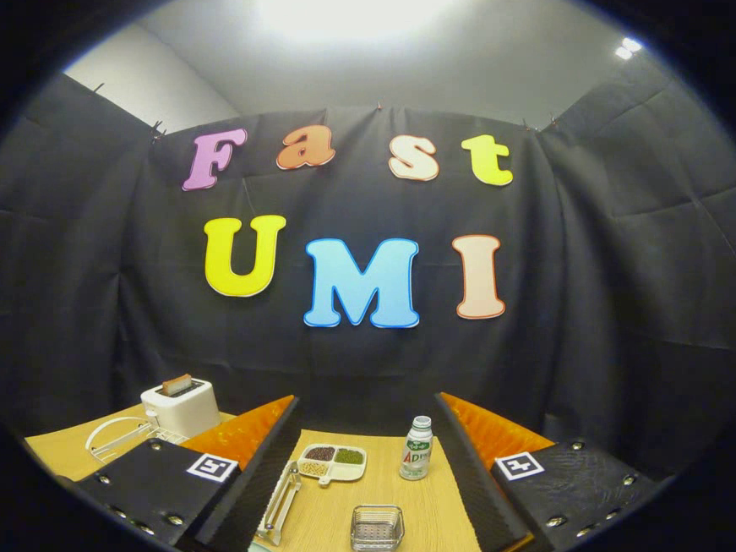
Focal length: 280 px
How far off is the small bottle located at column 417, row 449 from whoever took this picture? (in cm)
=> about 42.6 cm
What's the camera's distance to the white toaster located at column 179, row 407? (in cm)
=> about 45.8 cm
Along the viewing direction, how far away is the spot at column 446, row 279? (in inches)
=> about 32.3 in
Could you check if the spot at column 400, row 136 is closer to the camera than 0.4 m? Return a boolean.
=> false
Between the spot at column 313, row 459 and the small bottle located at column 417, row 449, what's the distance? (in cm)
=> about 26.1 cm
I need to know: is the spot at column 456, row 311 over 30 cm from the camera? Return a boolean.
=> true
